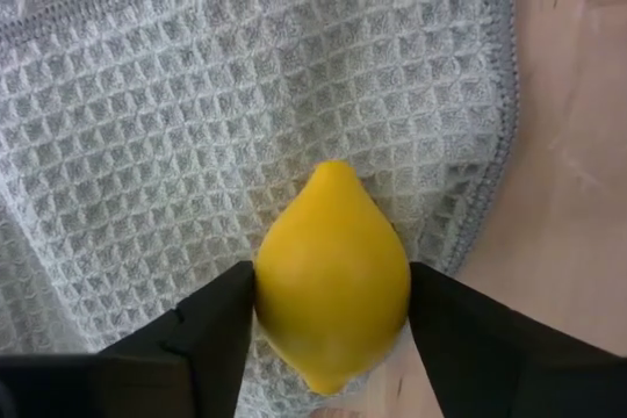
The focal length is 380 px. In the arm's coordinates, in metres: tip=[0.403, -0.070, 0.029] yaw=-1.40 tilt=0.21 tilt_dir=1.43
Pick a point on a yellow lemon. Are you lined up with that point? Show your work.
Yellow lemon: pixel (332, 285)
Going straight down, the gripper lands at: (329, 278)
Offset right in the picture ≈ 0.004 m
Offset up in the picture ≈ 0.009 m
Picture right, in the arm's axes = (cos(yaw), sin(yaw)) = (cos(-1.40), sin(-1.40)) = (0.170, -0.985)
Picture up, in the arm's axes = (-sin(yaw), cos(yaw)) = (0.985, 0.170)
Move = offset right × picture right + offset up × picture up = 0.004 × (0.170, -0.985) + 0.009 × (0.985, 0.170) = (0.010, -0.002) m
Target = tip + move = (0.403, -0.070) + (0.010, -0.002) = (0.413, -0.072) m
Length of the move = √(0.010² + (-0.002)²) = 0.010 m
Lined up (within 0.02 m)? 0.010 < 0.02, so yes
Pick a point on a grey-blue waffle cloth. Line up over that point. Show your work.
Grey-blue waffle cloth: pixel (153, 174)
Going straight down, the gripper lands at: (329, 278)
Offset right in the picture ≈ -0.057 m
Offset up in the picture ≈ 0.028 m
Picture right, in the arm's axes = (cos(yaw), sin(yaw)) = (cos(-1.40), sin(-1.40)) = (0.170, -0.985)
Picture up, in the arm's axes = (-sin(yaw), cos(yaw)) = (0.985, 0.170)
Move = offset right × picture right + offset up × picture up = -0.057 × (0.170, -0.985) + 0.028 × (0.985, 0.170) = (0.018, 0.061) m
Target = tip + move = (0.403, -0.070) + (0.018, 0.061) = (0.421, -0.009) m
Length of the move = √(0.018² + 0.061²) = 0.064 m
Lined up to begin with (within 0.02 m)? 0.064 ≥ 0.02, so no
